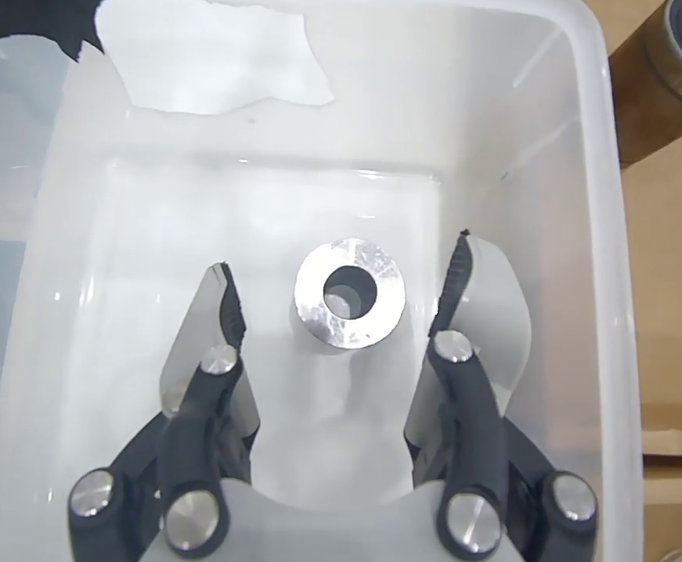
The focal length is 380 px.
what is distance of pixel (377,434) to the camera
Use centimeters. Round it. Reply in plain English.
Seen from the camera, pixel (377,434) lies at a depth of 17cm.
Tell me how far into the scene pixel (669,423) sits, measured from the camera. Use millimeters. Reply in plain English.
The z-distance from the camera to pixel (669,423) is 171mm.
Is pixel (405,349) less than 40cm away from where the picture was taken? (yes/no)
yes
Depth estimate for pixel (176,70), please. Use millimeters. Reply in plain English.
The distance from the camera to pixel (176,70) is 128mm.
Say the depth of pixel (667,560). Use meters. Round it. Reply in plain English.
The camera is separated from pixel (667,560) by 0.16m.
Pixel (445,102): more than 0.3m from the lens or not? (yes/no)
no
